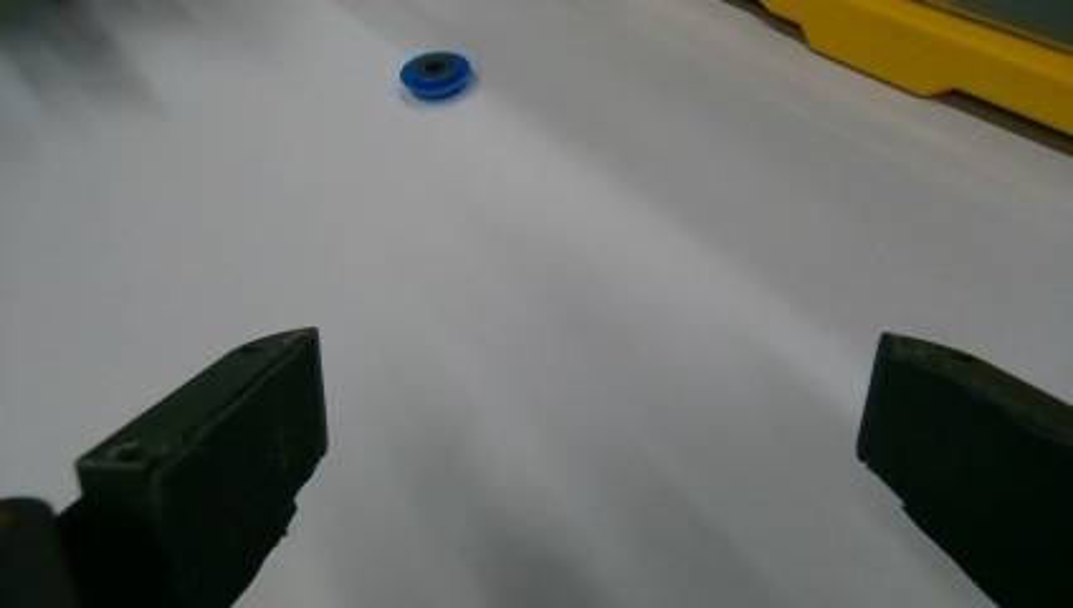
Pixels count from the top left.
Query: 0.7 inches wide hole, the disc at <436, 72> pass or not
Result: No.
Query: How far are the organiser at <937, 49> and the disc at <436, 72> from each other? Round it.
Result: Somewhere around 8 inches.
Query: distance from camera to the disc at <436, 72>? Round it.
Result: Estimated at 9 inches.
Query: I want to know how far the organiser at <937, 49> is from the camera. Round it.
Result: That's 8 inches.
